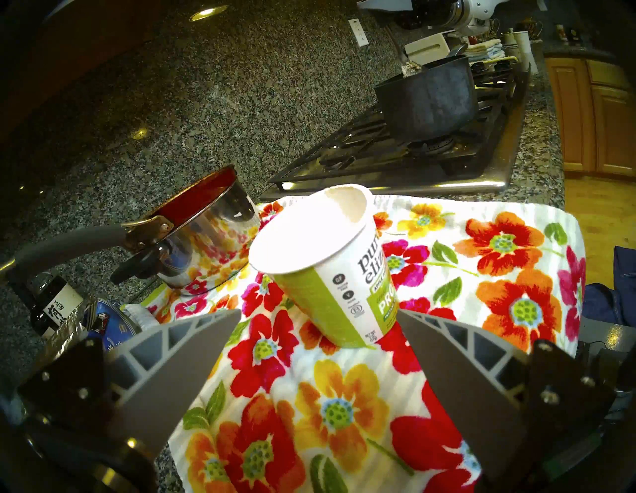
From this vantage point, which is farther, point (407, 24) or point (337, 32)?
point (337, 32)

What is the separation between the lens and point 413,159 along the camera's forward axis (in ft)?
1.096

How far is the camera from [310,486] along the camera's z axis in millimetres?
111

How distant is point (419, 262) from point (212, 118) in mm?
583

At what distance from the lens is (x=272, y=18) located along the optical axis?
1.954 ft

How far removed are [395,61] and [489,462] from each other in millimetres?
1345

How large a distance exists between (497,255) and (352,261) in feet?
0.429

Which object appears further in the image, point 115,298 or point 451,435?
point 115,298

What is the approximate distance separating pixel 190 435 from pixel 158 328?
145 millimetres

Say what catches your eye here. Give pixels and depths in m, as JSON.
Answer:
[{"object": "floral towel", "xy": [465, 275], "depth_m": 0.176}, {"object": "paper cup", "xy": [323, 261], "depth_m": 0.119}]

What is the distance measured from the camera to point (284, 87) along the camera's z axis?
662 millimetres

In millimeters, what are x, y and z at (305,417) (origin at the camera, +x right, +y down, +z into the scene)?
(-8, 109, 145)

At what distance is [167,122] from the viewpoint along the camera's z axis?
0.483 m

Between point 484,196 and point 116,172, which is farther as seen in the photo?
point 116,172

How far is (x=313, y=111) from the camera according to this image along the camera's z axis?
0.741 metres

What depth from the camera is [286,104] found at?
2.212 feet

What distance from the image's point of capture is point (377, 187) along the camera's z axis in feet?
1.156

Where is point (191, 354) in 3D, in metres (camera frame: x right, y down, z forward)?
(-0.043, 0.037, 0.078)
